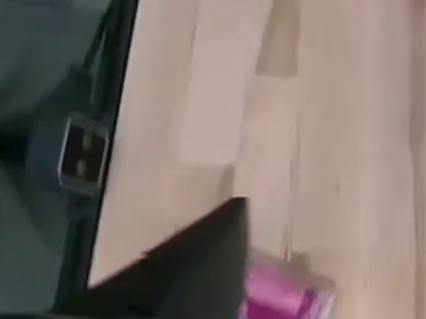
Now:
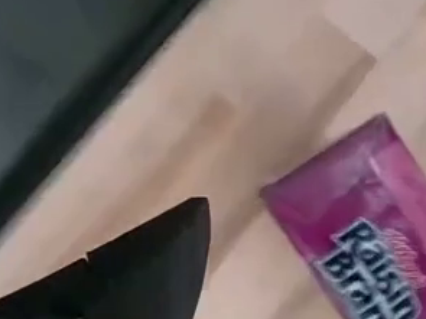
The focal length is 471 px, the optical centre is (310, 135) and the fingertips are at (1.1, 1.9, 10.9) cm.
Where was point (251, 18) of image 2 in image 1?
[137, 196]
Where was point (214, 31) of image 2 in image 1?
[118, 222]
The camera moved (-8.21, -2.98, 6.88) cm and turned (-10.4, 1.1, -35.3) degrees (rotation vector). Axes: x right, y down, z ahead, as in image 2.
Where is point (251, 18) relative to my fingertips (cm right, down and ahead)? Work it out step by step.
Same point in image 1: (137, 196)
Lens distortion: small
Without the rotation = (137, 196) rotated by (10.4, -1.1, 35.3) degrees = (147, -1)
Shift in x = 147 - 251 = -104 px
Pixels from centre = 147 - 310 = -163 px
Depth = (focal length * move right - pixels from centre * move ahead) / shift = (471 * (-8.21) - (-163) * 6.88) / (-104) = (-3866.91 - (-1121.44)) / (-104) = -2745.47 / (-104) = 26.4 cm
Right of the camera = (x - centre x) * depth / focal length = (251 - 310) * 26.4 / 471 = -3.3 cm
Down from the camera = (y - centre y) * depth / focal length = (18 - 135) * 26.4 / 471 = -6.6 cm
From the fingertips = (right, down, depth) - fingertips = (-3.3, -6.6, 26.4) - (1.1, 1.9, 10.9) = (-4.4, -8.5, 15.5) cm
Would the fingertips close on that exact spot? no
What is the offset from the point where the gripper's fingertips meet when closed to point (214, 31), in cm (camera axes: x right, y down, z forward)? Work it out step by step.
Same point in image 1: (118, 222)
Lens distortion: small
Without the rotation = (118, 222) rotated by (10.4, -1.1, 35.3) degrees = (117, 10)
Shift in x = 117 - 214 = -97 px
Pixels from centre = 117 - 310 = -193 px
Depth = (focal length * move right - pixels from centre * move ahead) / shift = (471 * (-8.21) - (-193) * 6.88) / (-97) = (-3866.91 - (-1327.84)) / (-97) = -2539.07 / (-97) = 26.2 cm
Right of the camera = (x - centre x) * depth / focal length = (214 - 310) * 26.2 / 471 = -5.3 cm
Down from the camera = (y - centre y) * depth / focal length = (31 - 135) * 26.2 / 471 = -5.8 cm
From the fingertips = (right, down, depth) - fingertips = (-5.3, -5.8, 26.2) - (1.1, 1.9, 10.9) = (-6.4, -7.7, 15.3) cm
Would the fingertips close on that exact spot? no
